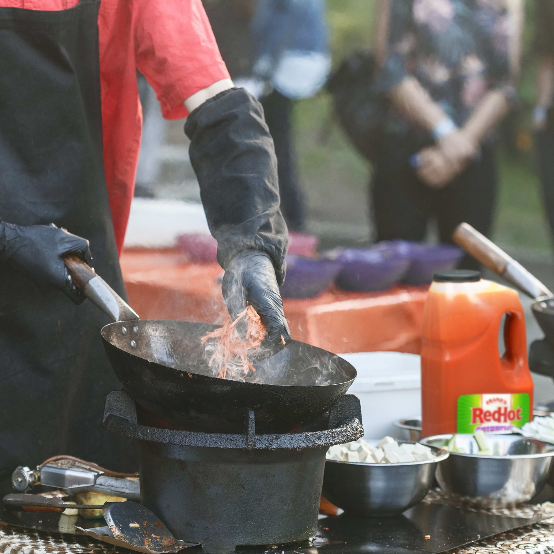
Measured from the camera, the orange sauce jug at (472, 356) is 1.7 metres away.
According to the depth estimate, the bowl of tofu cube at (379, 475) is 1.4 metres from the camera.
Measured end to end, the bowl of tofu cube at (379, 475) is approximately 0.2 metres.
